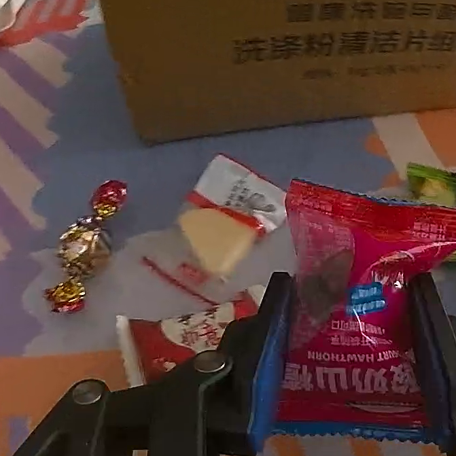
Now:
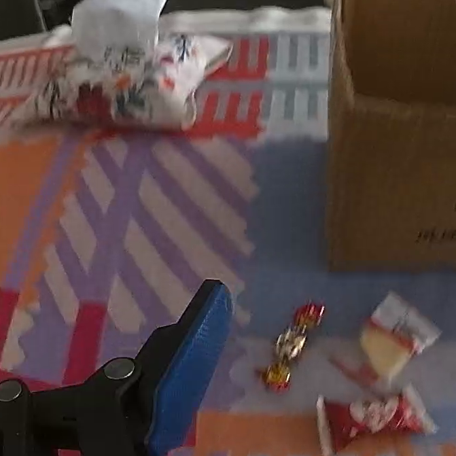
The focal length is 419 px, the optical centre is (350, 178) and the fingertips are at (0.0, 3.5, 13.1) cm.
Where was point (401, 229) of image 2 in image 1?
[206, 40]
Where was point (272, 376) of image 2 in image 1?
[62, 294]
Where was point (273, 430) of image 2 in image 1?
[76, 375]
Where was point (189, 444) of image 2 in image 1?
out of view
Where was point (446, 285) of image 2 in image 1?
[304, 142]
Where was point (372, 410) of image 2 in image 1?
[196, 326]
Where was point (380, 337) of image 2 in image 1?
[208, 216]
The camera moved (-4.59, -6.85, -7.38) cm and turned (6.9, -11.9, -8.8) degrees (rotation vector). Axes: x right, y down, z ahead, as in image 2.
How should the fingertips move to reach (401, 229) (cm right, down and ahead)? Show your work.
In image 1: (206, 40)
Lens distortion: large, but it has little effect on this depth
With the camera's turn undone = (206, 40) rotated by (-6.9, 11.9, 8.8) degrees = (318, 86)
Parallax in y = 86 − 229 = -143 px
Pixels from centre = 86 − 178 = -92 px
Depth = (focal length × move down − pixels from centre × move ahead) ÷ parallax = (419 × (-6.85) − (-92) × (-7.38)) ÷ (-143) = (-2870.15 − 678.96) ÷ (-143) = -3549.11 ÷ (-143) = 24.8 cm
Right of the camera = (x − centre x) × depth ÷ focal length = (401 − 350) × 24.8 ÷ 419 = 3.0 cm
Down from the camera = (y − centre y) × depth ÷ focal length = (229 − 178) × 24.8 ÷ 419 = 3.0 cm
From the fingertips = (right, down, depth) − fingertips = (3.0, 3.0, 24.8) − (0.0, 3.5, 13.1) = (3.0, -0.5, 11.7) cm
Between the fingers? no
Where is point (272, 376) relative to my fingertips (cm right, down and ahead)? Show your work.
In image 1: (62, 294)
Lens distortion: too large to triangulate
Depth by eye ≈ 22.0 cm
Right of the camera ≈ -4.5 cm
Down from the camera ≈ 11.4 cm
From the fingertips = (right, down, depth) − fingertips = (-4.5, 11.4, 22.0) − (0.0, 3.5, 13.1) = (-4.5, 7.9, 8.9) cm
Between the fingers? no
